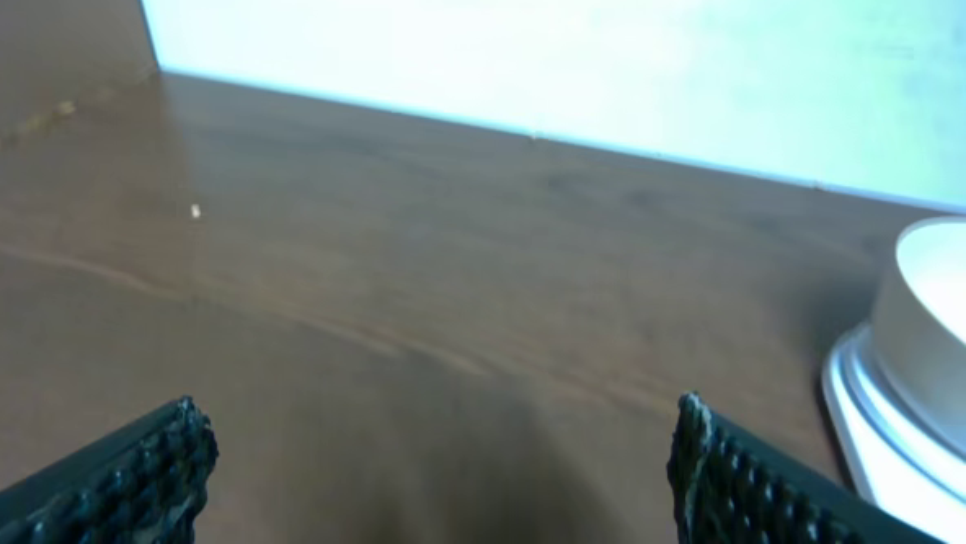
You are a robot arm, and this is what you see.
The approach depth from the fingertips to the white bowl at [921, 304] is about 14.2 centimeters.
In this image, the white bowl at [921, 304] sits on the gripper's right.
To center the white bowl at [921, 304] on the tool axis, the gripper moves 22.4 centimeters right and 6.0 centimeters down.
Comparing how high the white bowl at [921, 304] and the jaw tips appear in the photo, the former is higher.
